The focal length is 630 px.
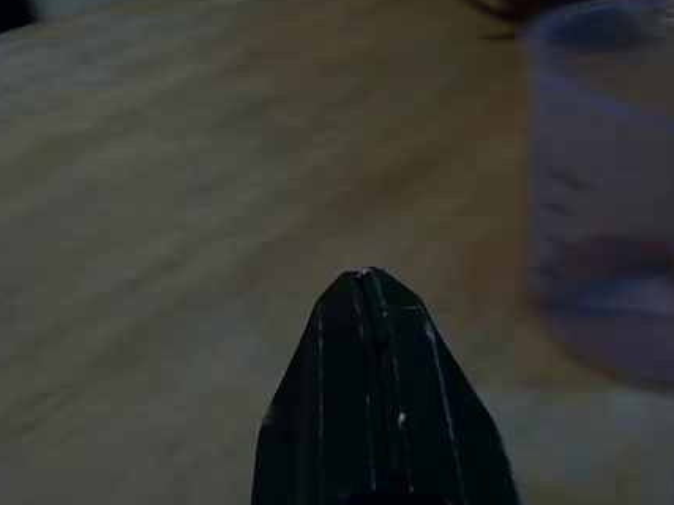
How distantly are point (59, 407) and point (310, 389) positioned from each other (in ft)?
0.590

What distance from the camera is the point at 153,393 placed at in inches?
8.95

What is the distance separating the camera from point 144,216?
1.030ft

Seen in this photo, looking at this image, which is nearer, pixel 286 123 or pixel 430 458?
pixel 430 458

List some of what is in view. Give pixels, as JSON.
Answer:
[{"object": "jug", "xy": [662, 187]}]

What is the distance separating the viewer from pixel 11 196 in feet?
1.100

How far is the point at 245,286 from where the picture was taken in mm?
271

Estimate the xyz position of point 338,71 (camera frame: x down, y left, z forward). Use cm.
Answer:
(-12.8, -0.1, 44.6)

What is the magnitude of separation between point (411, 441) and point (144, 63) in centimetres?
46.9

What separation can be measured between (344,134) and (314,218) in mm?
86

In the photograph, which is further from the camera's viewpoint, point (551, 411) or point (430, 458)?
point (551, 411)

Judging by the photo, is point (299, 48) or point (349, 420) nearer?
point (349, 420)

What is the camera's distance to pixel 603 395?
0.221 meters

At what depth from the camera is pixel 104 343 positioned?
0.248 metres

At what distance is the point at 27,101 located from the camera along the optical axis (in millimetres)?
432

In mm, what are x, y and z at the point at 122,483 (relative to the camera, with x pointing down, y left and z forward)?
(73, 68, 200)

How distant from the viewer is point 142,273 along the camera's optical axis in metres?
0.280

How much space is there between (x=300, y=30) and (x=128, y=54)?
0.465 feet
